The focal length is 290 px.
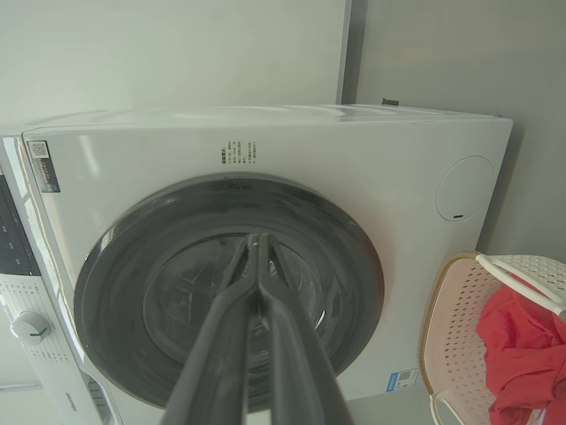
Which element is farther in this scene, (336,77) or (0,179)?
(336,77)

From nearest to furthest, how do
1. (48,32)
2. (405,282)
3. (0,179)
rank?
(0,179), (405,282), (48,32)

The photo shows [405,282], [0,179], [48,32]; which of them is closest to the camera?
[0,179]

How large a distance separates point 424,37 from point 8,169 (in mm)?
862

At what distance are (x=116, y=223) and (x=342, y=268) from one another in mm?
338

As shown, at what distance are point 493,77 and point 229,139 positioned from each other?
49.4cm

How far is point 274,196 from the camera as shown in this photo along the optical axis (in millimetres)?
403

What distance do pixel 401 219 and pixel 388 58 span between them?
610mm

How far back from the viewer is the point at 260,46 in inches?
36.91

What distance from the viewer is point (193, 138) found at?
1.261ft

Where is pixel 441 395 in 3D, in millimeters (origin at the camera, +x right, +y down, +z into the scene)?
(275, 317, 484)

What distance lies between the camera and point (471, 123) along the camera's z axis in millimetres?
456

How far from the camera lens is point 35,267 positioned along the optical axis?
1.401ft

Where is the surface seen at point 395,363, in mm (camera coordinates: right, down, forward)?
(240, 321, 601)

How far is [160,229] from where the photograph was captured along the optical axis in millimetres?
386

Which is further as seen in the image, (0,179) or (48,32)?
(48,32)

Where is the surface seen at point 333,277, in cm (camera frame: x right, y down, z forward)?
(8.3, 10.7, 47.7)

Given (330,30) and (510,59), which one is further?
(330,30)

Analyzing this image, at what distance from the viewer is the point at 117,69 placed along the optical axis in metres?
0.889

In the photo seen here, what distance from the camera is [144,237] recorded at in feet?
1.265

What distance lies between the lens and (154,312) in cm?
46.6

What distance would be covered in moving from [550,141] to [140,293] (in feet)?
2.156

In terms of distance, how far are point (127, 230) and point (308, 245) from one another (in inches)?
10.13
